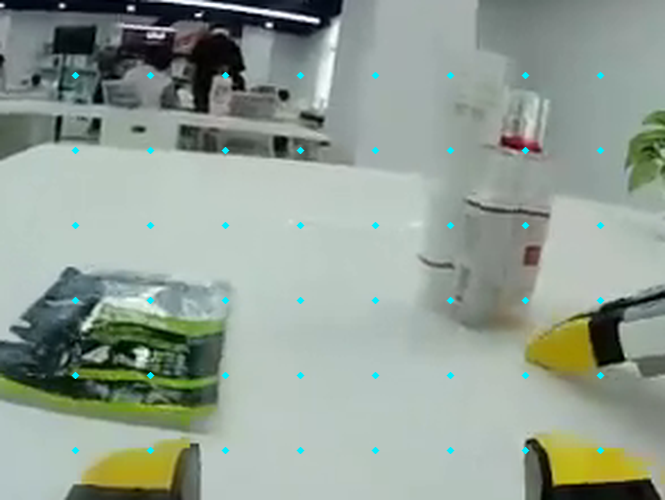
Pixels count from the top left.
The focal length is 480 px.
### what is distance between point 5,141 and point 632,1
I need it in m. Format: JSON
{"answer_m": 3.98}

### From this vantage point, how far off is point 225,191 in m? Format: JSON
{"answer_m": 0.65}

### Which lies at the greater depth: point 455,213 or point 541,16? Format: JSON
{"answer": "point 541,16"}

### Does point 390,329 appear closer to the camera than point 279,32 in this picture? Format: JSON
{"answer": true}

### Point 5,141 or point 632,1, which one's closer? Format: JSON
{"answer": "point 632,1"}

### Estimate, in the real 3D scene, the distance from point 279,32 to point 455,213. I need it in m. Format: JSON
{"answer_m": 5.55}

